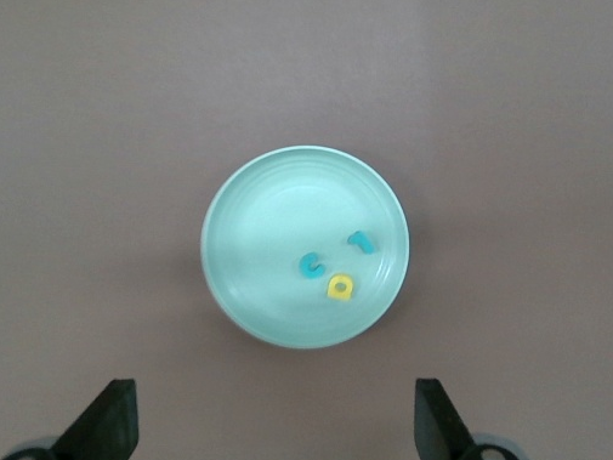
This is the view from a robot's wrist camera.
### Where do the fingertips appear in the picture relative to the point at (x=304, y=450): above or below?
above

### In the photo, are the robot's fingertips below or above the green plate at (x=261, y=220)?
below

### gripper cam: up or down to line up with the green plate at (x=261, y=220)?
up

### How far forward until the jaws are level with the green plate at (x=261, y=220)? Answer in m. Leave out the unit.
0.309

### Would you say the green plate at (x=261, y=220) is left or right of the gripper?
left

